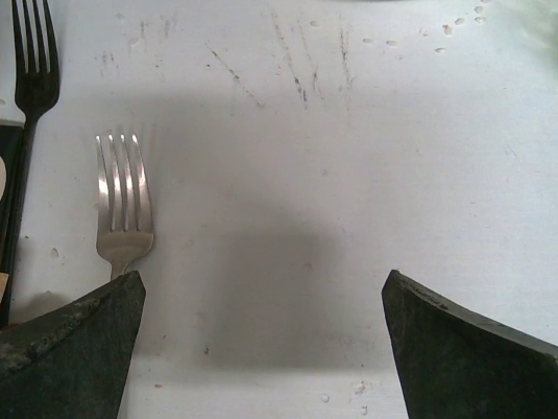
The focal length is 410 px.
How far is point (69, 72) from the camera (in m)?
0.21
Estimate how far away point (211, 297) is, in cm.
18.1
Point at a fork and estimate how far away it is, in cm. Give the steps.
Position in the image: (124, 207)
Opposite edges: (98, 207), (150, 206)
Size in the image = √((150 - 98)² + (207 - 206)²) = 52 px
Physical size ≈ 2.6 cm
Distance from the camera = focal length · physical size / size in the image = 410 · 2.6 / 52 = 20.5 cm
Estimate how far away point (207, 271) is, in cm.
18.4
